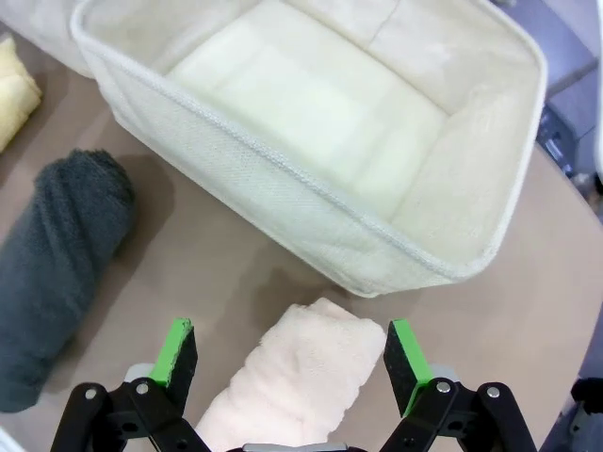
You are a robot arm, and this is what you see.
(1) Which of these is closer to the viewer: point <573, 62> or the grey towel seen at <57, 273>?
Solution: the grey towel seen at <57, 273>
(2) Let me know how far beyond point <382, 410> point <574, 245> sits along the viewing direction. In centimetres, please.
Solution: approx. 6.2 cm
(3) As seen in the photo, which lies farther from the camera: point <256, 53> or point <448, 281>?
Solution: point <256, 53>
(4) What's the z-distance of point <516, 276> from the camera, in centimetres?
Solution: approx. 29.8 cm
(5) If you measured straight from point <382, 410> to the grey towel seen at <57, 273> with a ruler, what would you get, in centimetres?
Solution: approx. 26.7 cm
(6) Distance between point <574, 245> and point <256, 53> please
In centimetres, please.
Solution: approx. 41.2 cm
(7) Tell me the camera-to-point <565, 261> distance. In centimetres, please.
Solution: approx. 31.4 cm
